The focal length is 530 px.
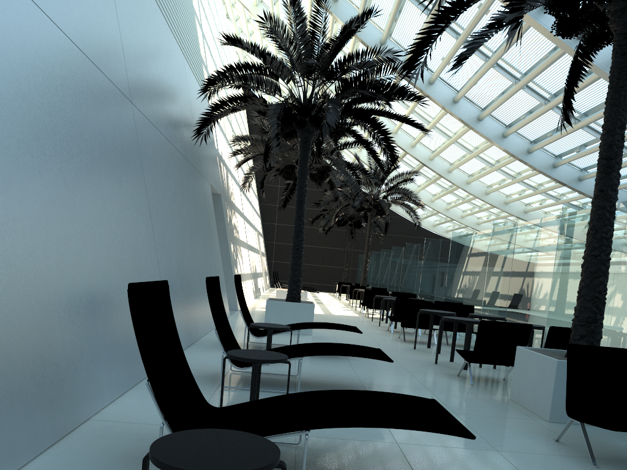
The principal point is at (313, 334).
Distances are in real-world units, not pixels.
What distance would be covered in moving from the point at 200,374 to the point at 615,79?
5.52 m

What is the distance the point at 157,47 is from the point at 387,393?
25.4 ft

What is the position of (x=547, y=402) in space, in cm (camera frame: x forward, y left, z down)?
(549, -241, 70)

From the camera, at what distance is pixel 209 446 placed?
2318mm

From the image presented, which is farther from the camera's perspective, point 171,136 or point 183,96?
point 183,96

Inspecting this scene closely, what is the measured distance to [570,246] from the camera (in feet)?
26.5

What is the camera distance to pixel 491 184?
2295 cm

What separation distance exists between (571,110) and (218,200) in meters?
9.65

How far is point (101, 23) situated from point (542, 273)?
7.79 m

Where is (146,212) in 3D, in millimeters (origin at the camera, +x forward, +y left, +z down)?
(6735, 2105, -1543)

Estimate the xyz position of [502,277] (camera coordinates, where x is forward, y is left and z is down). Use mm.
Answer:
(10964, -3879, -1166)

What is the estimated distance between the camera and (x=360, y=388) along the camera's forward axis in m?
6.23

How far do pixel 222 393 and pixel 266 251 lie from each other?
31.4m

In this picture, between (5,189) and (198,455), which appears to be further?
(5,189)

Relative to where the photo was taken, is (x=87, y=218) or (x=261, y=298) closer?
(x=87, y=218)

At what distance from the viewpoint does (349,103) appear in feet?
35.5

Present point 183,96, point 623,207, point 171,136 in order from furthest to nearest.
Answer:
point 183,96 > point 171,136 > point 623,207

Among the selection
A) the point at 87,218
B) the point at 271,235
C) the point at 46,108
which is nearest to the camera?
the point at 46,108

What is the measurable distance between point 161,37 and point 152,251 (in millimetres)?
4827

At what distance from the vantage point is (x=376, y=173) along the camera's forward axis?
76.4 ft

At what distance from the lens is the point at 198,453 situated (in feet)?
7.28

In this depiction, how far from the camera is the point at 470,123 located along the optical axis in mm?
16860

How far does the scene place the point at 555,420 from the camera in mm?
5439
